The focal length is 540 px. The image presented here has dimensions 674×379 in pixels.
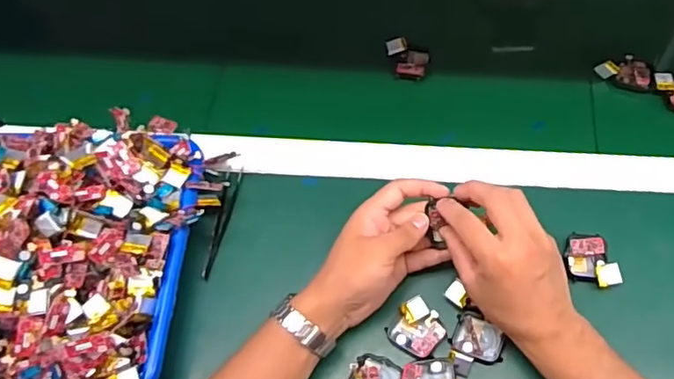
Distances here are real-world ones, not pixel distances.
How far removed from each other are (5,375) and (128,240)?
13.1 cm

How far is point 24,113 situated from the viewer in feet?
2.959

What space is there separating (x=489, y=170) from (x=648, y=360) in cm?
25.9

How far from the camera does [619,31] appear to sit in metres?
1.120

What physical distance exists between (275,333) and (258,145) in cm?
23.5

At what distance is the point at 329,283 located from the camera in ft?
1.405

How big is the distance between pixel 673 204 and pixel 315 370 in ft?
1.243

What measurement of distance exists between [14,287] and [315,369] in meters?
0.231

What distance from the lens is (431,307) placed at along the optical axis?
46.0cm

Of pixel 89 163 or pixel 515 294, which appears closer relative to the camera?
pixel 515 294

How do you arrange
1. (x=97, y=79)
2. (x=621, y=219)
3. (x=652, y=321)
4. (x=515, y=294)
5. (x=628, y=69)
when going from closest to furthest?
(x=515, y=294) < (x=652, y=321) < (x=621, y=219) < (x=628, y=69) < (x=97, y=79)

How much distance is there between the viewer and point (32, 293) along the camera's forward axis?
46.4 cm

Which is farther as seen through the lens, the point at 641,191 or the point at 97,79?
the point at 97,79

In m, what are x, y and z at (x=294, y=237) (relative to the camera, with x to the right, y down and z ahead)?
(-0.037, 0.049, 0.548)

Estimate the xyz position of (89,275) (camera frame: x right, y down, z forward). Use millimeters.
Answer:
(-190, 71, 475)

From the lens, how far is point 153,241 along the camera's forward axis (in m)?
0.496

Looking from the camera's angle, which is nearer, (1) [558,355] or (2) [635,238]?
(1) [558,355]

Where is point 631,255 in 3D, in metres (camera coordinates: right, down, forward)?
(0.280, 0.062, 0.468)

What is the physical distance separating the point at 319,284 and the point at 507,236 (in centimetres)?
15.3

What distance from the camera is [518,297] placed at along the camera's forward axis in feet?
1.226

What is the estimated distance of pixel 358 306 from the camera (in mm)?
441

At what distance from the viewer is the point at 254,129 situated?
2.002 feet

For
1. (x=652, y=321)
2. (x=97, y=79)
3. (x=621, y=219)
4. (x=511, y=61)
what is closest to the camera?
(x=652, y=321)
